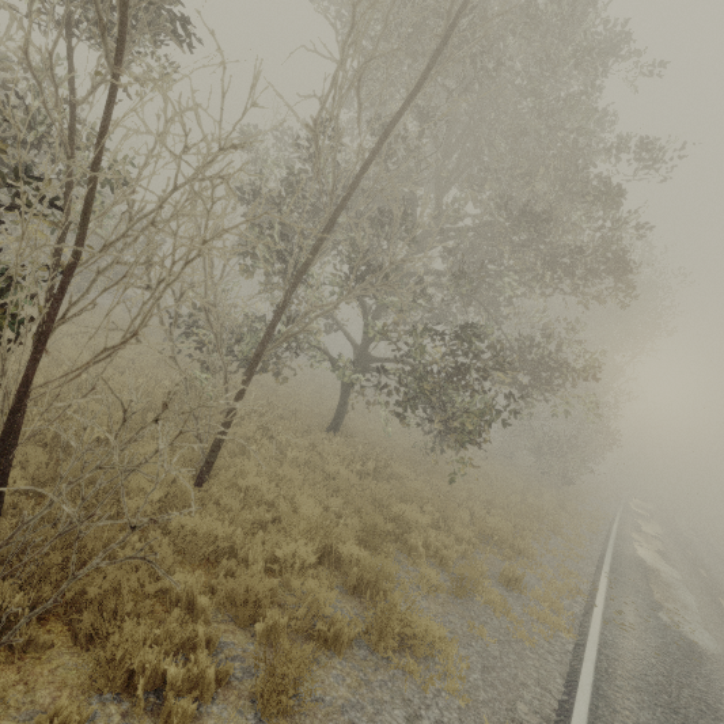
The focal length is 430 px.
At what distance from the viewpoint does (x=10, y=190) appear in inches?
292

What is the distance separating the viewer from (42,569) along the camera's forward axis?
4272mm

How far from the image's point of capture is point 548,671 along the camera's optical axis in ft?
21.1

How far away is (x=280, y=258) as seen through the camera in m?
10.3

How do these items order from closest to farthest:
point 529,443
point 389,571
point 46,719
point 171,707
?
point 46,719 → point 171,707 → point 389,571 → point 529,443

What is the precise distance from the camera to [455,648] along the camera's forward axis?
6017 mm

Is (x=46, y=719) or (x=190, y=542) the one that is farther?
(x=190, y=542)

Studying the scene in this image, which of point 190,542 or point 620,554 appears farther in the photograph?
point 620,554

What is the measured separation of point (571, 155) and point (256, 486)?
493 inches

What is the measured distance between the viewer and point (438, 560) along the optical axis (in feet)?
28.5

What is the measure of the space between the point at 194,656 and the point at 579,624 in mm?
7786

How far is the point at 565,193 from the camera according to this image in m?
12.5

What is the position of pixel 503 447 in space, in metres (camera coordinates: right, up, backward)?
(9.43, -5.68, -28.32)

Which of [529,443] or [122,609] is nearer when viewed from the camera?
[122,609]

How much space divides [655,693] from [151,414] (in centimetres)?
1053

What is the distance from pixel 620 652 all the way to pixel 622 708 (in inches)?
78.7

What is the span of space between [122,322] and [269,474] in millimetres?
12853

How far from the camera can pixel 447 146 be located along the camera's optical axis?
15.0 metres

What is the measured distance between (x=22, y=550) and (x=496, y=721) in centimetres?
570

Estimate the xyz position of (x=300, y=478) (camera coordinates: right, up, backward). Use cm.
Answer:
(-127, -249, -934)

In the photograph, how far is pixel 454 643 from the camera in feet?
19.7

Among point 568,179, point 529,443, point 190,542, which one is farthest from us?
point 529,443

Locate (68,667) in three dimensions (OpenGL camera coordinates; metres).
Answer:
(-2.28, -2.39, -3.52)
